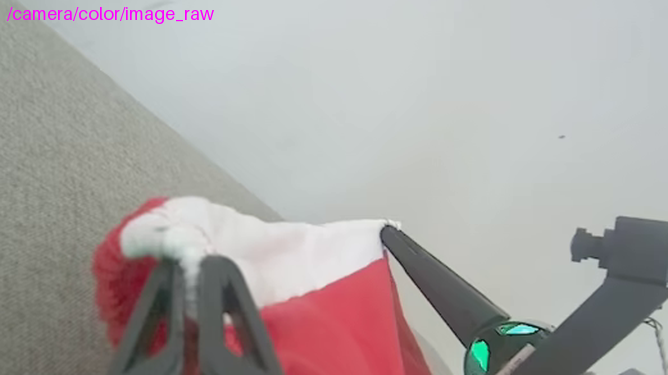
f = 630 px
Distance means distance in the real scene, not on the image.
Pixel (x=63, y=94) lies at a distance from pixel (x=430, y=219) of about 50 cm.
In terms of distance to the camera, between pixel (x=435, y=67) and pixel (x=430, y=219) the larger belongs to pixel (x=430, y=219).
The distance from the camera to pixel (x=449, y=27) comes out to 53 cm.
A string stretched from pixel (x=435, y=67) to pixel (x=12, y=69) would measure 40 cm.
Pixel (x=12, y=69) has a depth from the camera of 20 cm.
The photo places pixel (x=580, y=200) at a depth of 74 cm.
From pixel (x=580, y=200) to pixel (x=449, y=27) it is 30 cm.
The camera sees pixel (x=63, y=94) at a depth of 23 cm.
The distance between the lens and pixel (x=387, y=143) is 59 cm.
